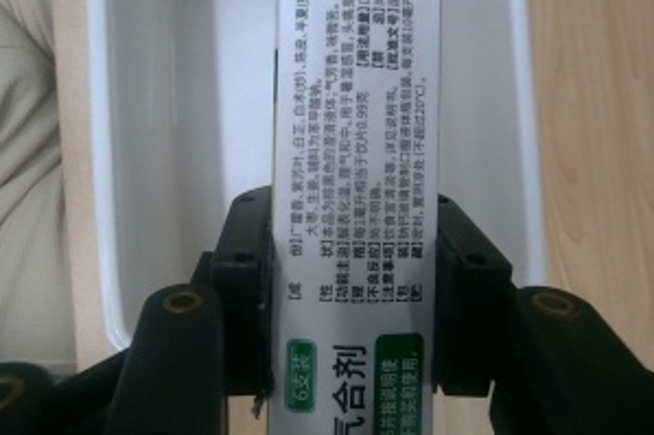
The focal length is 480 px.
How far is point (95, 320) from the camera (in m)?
0.301
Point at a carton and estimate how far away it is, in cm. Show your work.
Pixel: (359, 108)
Edge pixels: (272, 204), (436, 206)
Size in the image = sqrt((436 - 272)**2 + (206 - 204)**2) = 164 px
Actual size ~ 3.0 cm
Depth = focal length * actual size / size in the image = 480 * 3.0 / 164 = 8.8 cm
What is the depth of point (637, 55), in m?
0.351
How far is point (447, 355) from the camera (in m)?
0.082
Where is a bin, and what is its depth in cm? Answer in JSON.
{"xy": [167, 73], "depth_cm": 30.6}
